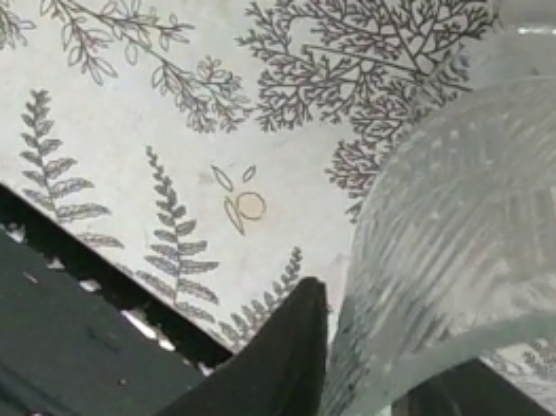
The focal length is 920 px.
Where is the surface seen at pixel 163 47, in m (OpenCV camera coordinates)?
(-0.025, -0.037, 0.210)

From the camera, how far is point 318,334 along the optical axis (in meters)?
0.122

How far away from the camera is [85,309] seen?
247 millimetres

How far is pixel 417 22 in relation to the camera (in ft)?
0.643

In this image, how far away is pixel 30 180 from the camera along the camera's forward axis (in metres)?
0.232

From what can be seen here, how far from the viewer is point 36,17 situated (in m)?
0.213

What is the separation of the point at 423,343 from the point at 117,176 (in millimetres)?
137

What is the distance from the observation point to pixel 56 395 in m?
0.263

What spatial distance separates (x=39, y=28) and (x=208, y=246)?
6.5 cm

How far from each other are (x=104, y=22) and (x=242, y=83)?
0.111 ft

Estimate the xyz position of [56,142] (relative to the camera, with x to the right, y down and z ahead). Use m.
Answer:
(-0.053, -0.016, 0.227)

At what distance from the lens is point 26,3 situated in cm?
21.2

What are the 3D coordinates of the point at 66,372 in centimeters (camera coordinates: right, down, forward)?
(-5.7, 4.5, 25.8)

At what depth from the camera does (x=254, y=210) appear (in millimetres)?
224

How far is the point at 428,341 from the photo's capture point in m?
0.104
